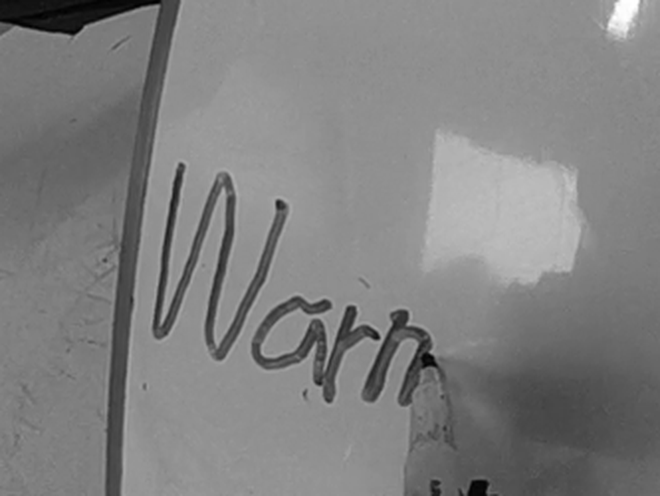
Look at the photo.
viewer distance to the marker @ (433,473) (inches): 4.1
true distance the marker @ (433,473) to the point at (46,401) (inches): 11.4
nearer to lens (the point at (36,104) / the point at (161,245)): point at (161,245)
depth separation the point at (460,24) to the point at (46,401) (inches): 7.8
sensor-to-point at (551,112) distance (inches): 5.2
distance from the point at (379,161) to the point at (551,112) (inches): 1.5
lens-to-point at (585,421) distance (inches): 5.5
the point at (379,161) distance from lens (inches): 5.9
